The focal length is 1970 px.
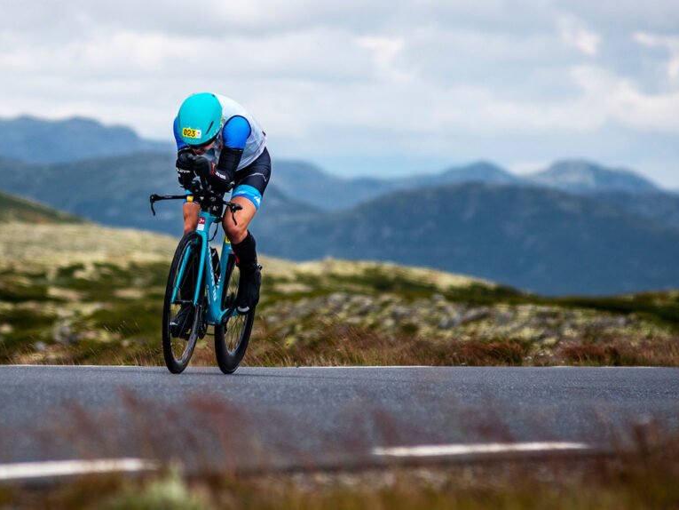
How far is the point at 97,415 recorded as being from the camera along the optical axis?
13.0m

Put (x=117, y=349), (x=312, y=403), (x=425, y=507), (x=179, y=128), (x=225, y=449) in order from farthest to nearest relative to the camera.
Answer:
(x=117, y=349), (x=179, y=128), (x=312, y=403), (x=225, y=449), (x=425, y=507)

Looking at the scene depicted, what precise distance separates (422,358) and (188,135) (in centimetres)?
1011

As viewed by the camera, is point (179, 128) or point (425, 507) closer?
point (425, 507)

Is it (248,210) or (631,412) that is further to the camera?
(248,210)

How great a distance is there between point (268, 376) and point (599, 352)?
11.9 m

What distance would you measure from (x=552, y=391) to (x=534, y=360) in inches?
448

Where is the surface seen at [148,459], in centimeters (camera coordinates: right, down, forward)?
(-99, 106, 1023)

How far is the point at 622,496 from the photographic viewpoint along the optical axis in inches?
374

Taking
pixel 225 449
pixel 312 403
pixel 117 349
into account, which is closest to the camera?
pixel 225 449

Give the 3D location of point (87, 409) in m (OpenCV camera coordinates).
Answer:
(-1.72, 1.05, 13.44)

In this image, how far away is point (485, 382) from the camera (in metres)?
19.9

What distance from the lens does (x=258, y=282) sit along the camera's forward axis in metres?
21.7

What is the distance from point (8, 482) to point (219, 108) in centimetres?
985

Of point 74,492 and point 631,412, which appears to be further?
point 631,412

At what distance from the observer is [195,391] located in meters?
16.0

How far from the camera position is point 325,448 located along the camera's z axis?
11.4 m

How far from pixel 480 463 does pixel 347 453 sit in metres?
0.75

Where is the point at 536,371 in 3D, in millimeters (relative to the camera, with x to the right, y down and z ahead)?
(2363, 1400, 23641)

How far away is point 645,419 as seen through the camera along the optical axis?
15149mm

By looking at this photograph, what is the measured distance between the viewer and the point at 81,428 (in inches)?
415

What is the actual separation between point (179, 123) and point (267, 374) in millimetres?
3187

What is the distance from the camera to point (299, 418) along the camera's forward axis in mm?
13547
